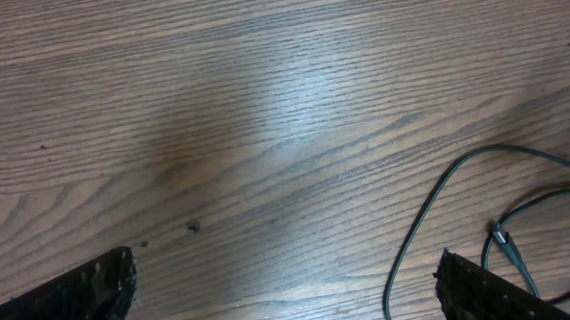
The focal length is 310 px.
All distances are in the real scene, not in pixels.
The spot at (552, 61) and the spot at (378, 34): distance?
around 15.1 centimetres
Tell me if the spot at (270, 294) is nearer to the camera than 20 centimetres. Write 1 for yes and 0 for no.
0
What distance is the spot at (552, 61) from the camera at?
around 25.1 centimetres
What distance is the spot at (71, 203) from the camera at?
around 23.4 centimetres
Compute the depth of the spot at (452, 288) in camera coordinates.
around 8.8 centimetres
